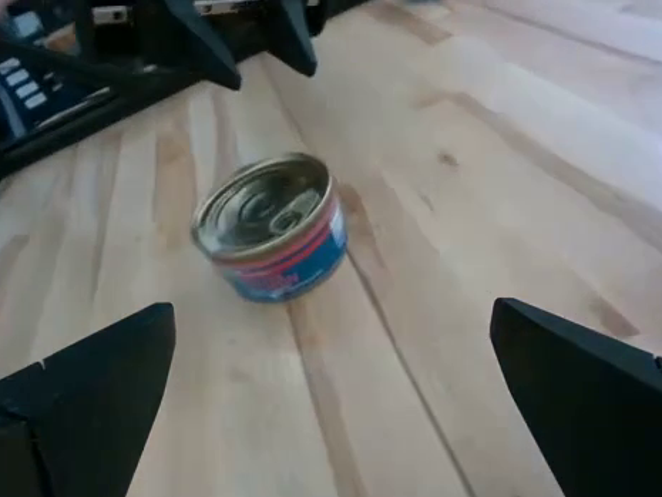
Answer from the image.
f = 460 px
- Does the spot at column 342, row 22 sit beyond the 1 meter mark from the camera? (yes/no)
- No
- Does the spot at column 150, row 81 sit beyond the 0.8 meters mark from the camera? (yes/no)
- No
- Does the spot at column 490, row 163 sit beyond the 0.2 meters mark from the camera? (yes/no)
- Yes
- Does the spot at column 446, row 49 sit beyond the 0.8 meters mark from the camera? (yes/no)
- No
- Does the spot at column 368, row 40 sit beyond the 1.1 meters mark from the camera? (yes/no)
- No
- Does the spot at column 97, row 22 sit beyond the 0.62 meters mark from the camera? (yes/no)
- No
